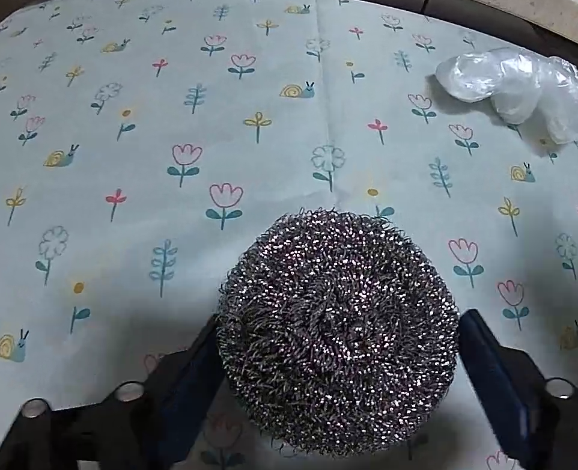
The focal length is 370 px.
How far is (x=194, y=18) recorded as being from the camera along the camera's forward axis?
22.7 cm

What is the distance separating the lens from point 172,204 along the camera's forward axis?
15.7cm

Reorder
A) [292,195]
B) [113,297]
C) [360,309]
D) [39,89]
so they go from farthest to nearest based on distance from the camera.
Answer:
1. [39,89]
2. [292,195]
3. [113,297]
4. [360,309]

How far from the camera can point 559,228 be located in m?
0.164

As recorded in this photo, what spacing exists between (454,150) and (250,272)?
0.447ft

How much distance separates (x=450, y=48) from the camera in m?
0.233

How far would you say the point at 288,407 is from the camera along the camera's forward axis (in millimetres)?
95

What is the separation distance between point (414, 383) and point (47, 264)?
0.501 feet

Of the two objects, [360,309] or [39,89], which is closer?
[360,309]

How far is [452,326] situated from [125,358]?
0.380ft

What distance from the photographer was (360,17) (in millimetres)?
240

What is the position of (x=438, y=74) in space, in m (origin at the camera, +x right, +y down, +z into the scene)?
(0.087, -0.095, 0.192)

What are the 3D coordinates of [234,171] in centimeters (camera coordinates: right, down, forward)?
(-2.5, -2.9, 16.6)

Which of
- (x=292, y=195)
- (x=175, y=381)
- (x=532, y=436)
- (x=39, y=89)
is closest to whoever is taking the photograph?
(x=532, y=436)

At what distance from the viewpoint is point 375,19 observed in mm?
241

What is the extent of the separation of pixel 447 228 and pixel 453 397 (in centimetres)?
7.7

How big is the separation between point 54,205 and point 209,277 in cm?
8.9

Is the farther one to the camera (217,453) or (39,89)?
(39,89)

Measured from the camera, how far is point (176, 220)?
0.153m

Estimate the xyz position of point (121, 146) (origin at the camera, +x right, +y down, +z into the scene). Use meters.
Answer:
(-0.086, -0.043, 0.170)

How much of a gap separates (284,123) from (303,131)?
1.1 cm

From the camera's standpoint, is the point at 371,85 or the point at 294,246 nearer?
the point at 294,246

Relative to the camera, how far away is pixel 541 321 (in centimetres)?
13.9
